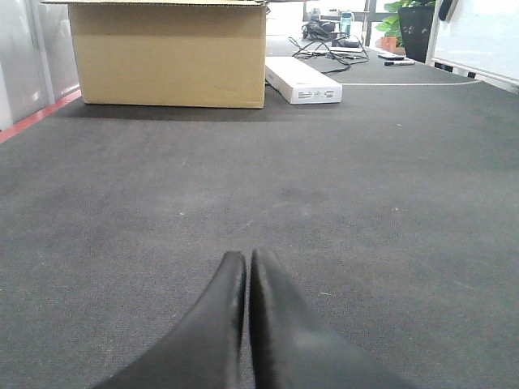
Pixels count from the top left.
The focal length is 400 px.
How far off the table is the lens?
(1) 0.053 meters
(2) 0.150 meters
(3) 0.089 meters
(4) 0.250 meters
(4)
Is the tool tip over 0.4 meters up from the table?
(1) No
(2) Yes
(1)
